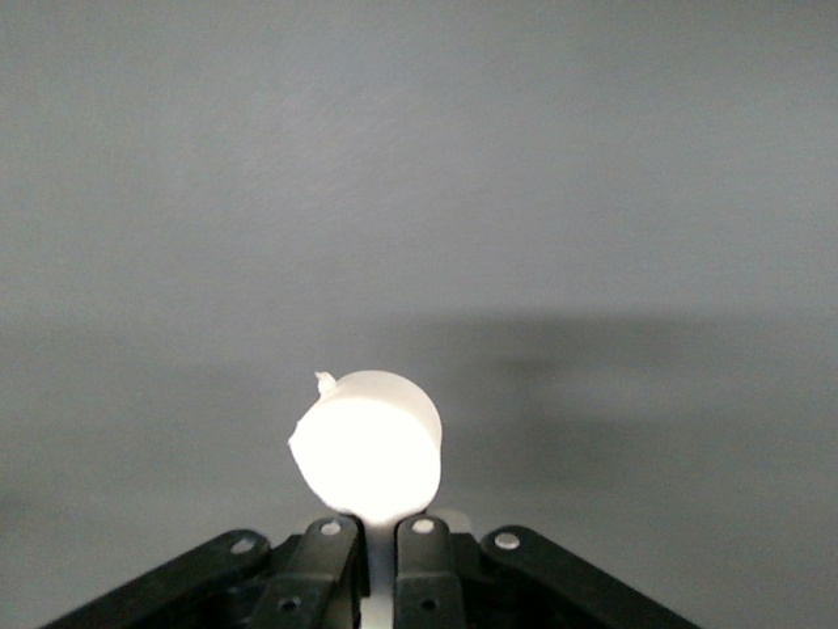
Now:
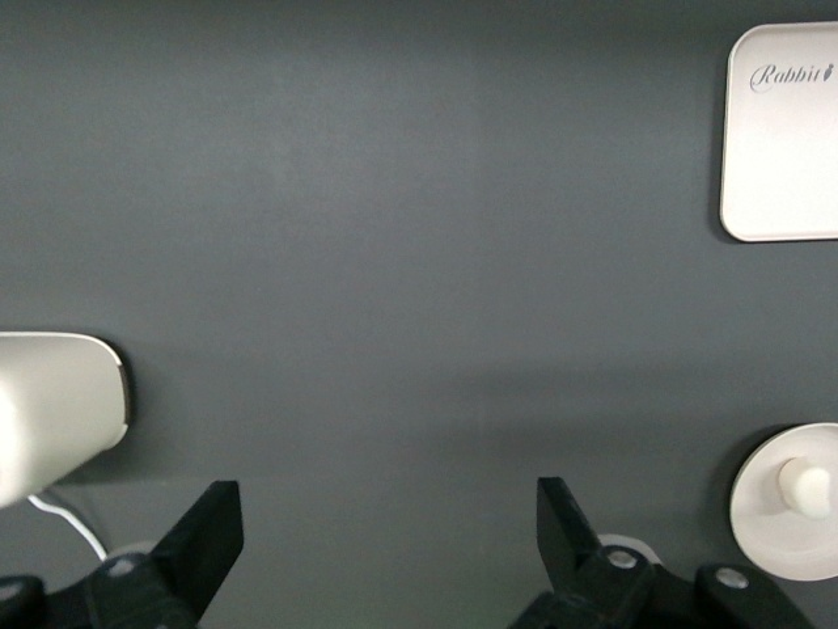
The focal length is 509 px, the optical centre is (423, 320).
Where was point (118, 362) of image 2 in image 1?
out of view
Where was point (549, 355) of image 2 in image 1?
[687, 545]
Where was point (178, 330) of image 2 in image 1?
out of view
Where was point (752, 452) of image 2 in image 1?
out of view
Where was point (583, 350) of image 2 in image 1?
[757, 540]
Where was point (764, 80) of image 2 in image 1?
out of view
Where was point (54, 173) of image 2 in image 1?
out of view
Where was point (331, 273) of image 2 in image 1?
[271, 371]
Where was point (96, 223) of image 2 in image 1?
out of view
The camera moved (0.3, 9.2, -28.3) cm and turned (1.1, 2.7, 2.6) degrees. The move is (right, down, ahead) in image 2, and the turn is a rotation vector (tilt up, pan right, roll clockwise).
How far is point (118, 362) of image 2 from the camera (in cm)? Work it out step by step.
Match in image 1: out of view, so can't triangulate
Depth ≈ 56.9 cm
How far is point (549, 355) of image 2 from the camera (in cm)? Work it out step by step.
Match in image 1: (687, 545)
Lens distortion: small
With the camera's turn undone = (687, 545) rotated by (-1.1, -2.7, -2.6) degrees = (669, 540)
Shift in y = 540 - 355 = 185 px
Pixels from centre = 540 - 320 = 220 px
Depth = (focal length · move down - pixels from centre · move ahead) / shift = (509 · 9.2 - 220 · (-28.3)) / 185 = (4682.8 - (-6226)) / 185 = 10908.8 / 185 = 59.0 cm
